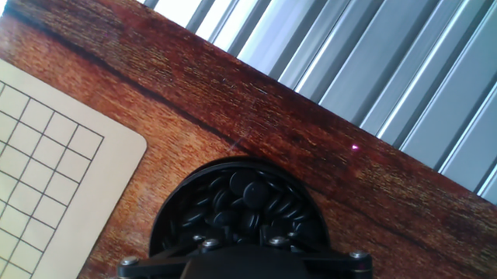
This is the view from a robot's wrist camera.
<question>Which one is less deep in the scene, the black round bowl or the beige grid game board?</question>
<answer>the black round bowl</answer>
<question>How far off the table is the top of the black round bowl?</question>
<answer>5.3 cm</answer>
